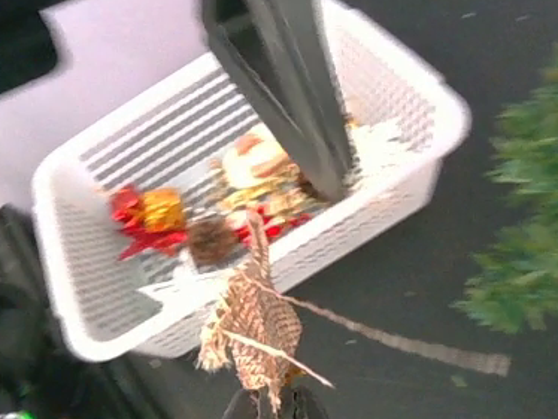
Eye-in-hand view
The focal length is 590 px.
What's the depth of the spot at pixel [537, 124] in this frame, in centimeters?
approx. 26.9 centimeters
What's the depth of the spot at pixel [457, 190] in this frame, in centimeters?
approx. 52.6 centimeters
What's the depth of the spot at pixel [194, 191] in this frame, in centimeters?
approx. 62.8 centimeters
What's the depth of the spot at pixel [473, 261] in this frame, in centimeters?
approx. 48.0 centimeters
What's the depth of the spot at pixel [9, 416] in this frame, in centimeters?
approx. 51.4 centimeters
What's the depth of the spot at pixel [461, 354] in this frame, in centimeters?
approx. 43.9 centimeters
